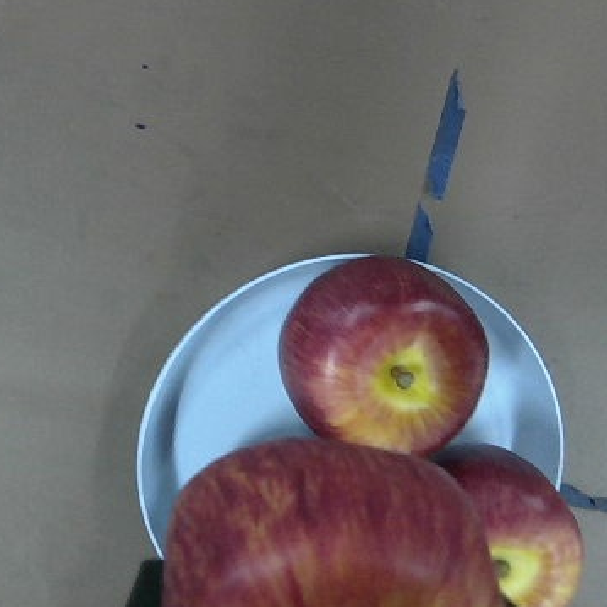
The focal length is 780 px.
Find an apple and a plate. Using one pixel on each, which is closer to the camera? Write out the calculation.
Apple: pixel (333, 594), depth ≈ 11.5 cm
Plate: pixel (217, 401), depth ≈ 34.1 cm
Comparison: 11.5 < 34.1
Answer: apple
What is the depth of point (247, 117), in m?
0.326
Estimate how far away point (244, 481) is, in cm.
12.9
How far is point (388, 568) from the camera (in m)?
0.117
